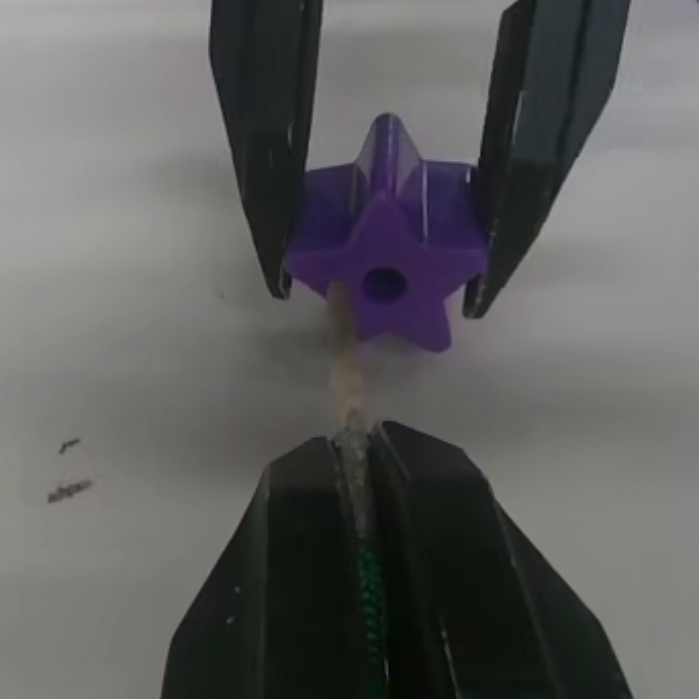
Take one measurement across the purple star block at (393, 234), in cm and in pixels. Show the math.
Physical size ≈ 3.2 cm
Edge pixels: (304, 192), (478, 274)
Apparent size = sqrt((478 - 304)^2 + (274 - 192)^2) = 192 px
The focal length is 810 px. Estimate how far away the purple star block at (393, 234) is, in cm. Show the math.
Depth = focal length * physical size / apparent size = 810 * 3.2 / 192 = 13.5 cm
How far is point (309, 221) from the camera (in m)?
0.13
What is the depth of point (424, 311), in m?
0.13
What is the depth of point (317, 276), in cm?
13.2
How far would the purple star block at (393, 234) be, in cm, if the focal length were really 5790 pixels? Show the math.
Depth = focal length * physical size / apparent size = 5790 * 3.2 / 192 = 96.5 cm
